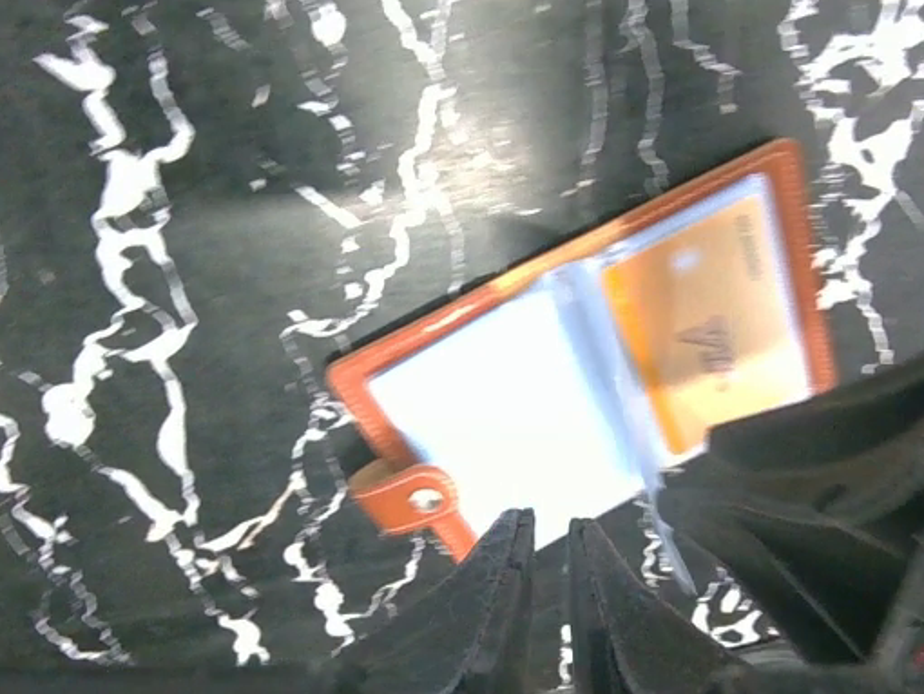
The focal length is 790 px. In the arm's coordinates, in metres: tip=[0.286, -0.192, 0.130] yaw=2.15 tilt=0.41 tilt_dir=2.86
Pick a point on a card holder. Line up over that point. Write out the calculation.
Card holder: pixel (412, 399)
Where the gripper would land: (435, 291)
Gap right in the picture ≈ -0.012 m
Gap up in the picture ≈ -0.034 m
Picture right, in the arm's axes = (cos(yaw), sin(yaw)) = (cos(2.15), sin(2.15)) = (-0.547, 0.837)
Picture up, in the arm's axes = (-sin(yaw), cos(yaw)) = (-0.837, -0.547)
Move = gap right · picture right + gap up · picture up = -0.012 · (-0.547, 0.837) + (-0.034) · (-0.837, -0.547) = (0.035, 0.009) m
Goal = tip + move = (0.286, -0.192) + (0.035, 0.009) = (0.321, -0.183) m
Length of the move = √(0.035² + 0.009²) = 0.036 m
Lined up already (within 0.02 m)? 0.036 ≥ 0.02, so no
